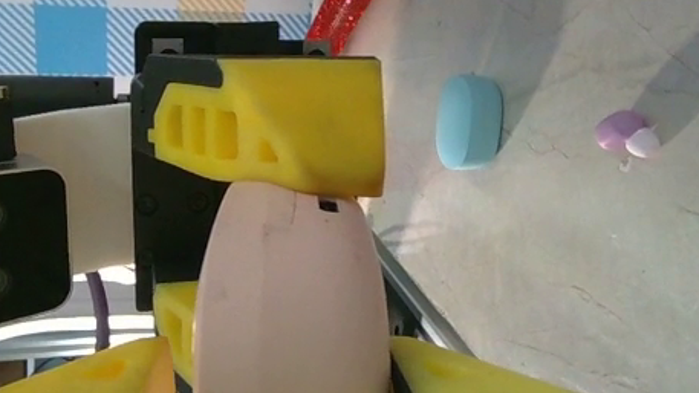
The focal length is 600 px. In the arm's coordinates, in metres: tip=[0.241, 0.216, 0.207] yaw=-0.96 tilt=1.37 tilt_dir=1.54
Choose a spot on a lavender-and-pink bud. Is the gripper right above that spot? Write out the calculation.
Lavender-and-pink bud: pixel (626, 135)
Going straight down, the gripper lands: right of the image
Gap right in the image ≈ -0.115 m
Gap up in the image ≈ 0.064 m
Image right, in the arm's axes = (cos(yaw), sin(yaw)) = (cos(-0.96), sin(-0.96)) = (0.574, -0.819)
Image up, in the arm's axes = (-sin(yaw), cos(yaw)) = (0.819, 0.574)
Move = gap right · image right + gap up · image up = -0.115 · (0.574, -0.819) + 0.064 · (0.819, 0.574) = (-0.014, 0.131) m
Goal = tip + move = (0.241, 0.216) + (-0.014, 0.131) = (0.227, 0.347) m
Length of the move = √((-0.014)² + 0.131²) = 0.132 m
Lined up (within 0.02 m)? 0.132 ≥ 0.02, so no
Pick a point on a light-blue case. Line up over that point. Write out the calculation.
Light-blue case: pixel (470, 121)
Going straight down, the gripper lands: right of the image
Gap right in the image ≈ -0.217 m
Gap up in the image ≈ 0.090 m
Image right, in the arm's axes = (cos(yaw), sin(yaw)) = (cos(-0.96), sin(-0.96)) = (0.574, -0.819)
Image up, in the arm's axes = (-sin(yaw), cos(yaw)) = (0.819, 0.574)
Move = gap right · image right + gap up · image up = -0.217 · (0.574, -0.819) + 0.090 · (0.819, 0.574) = (-0.051, 0.229) m
Goal = tip + move = (0.241, 0.216) + (-0.051, 0.229) = (0.190, 0.445) m
Length of the move = √((-0.051)² + 0.229²) = 0.235 m
Lined up already (within 0.02 m)? 0.235 ≥ 0.02, so no
